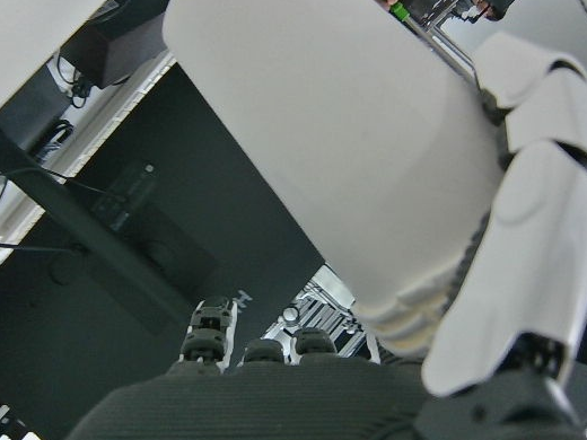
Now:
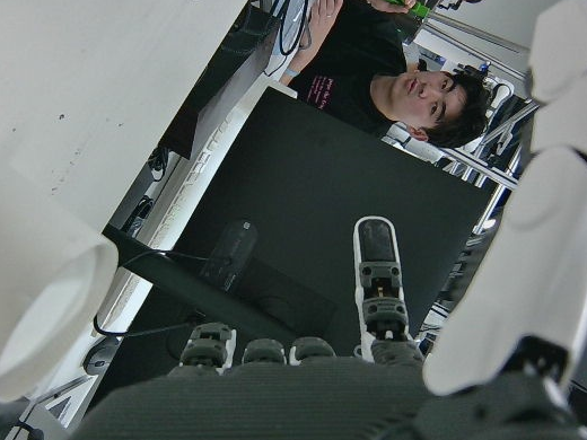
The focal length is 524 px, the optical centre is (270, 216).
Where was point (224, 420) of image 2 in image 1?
on the gripper
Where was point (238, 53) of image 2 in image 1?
out of view
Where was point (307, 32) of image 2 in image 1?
hidden
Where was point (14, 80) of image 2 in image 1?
out of view
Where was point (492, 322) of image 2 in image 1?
on the gripper
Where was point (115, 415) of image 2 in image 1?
on the gripper
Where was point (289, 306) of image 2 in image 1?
[172, 254]
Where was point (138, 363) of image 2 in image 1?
[17, 280]
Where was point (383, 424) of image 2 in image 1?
on the gripper
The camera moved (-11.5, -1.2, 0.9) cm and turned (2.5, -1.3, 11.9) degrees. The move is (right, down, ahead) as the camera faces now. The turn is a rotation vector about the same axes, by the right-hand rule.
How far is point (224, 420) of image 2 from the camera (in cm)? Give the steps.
Same point in image 1: it moves with the camera, so can't triangulate
Depth by eye ≈ 8.3 cm
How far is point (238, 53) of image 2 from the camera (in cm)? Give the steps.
Same point in image 1: out of view, so can't triangulate
Depth by eye ≈ 61.6 cm
